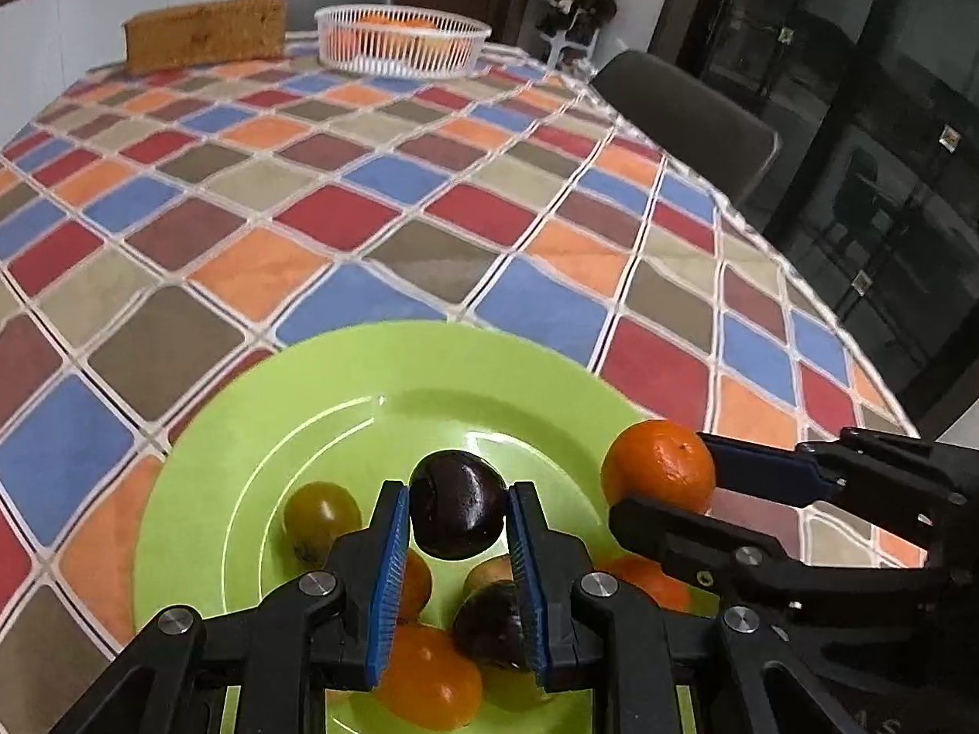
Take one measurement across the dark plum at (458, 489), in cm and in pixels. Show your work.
Real size ~ 2.8 cm
Edges: (458, 450), (458, 560)
Size in the image = 560 - 450 = 110 px
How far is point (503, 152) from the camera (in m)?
0.42
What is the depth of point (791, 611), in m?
0.07
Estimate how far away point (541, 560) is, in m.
0.09
